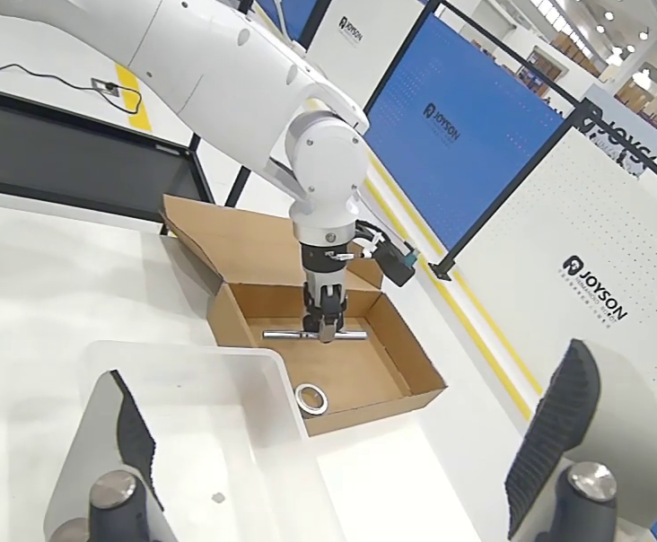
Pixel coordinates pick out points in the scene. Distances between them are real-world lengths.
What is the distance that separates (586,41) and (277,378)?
7290mm

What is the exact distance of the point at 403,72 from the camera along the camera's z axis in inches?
95.52

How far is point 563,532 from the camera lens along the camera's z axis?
65 millimetres

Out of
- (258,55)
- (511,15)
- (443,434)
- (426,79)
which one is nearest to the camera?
(258,55)

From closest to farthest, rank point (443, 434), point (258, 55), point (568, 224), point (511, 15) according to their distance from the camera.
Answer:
point (258, 55)
point (443, 434)
point (568, 224)
point (511, 15)

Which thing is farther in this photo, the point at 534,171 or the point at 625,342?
the point at 534,171

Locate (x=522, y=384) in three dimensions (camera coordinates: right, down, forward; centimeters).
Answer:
(81.6, 48.8, 175.4)

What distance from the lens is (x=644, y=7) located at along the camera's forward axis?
16.590 ft

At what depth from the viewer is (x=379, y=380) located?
66.7 centimetres

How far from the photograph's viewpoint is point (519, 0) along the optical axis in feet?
19.63

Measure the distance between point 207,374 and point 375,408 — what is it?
0.22 m

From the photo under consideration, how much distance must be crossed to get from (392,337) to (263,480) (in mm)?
331

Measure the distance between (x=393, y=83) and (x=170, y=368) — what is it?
93.84 inches

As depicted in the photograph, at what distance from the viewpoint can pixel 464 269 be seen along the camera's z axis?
6.687 feet

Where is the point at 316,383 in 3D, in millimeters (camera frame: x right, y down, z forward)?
(-20, 161, 601)

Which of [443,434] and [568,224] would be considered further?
[568,224]

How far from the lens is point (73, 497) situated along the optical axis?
8.3 cm

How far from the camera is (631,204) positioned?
1.55m

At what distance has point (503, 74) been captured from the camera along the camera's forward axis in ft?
6.60

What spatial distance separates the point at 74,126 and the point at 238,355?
905 mm

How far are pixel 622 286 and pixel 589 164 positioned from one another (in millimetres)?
504

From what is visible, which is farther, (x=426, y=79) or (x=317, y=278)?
(x=426, y=79)

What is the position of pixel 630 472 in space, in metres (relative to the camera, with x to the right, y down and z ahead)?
(0.057, 0.038, 0.074)
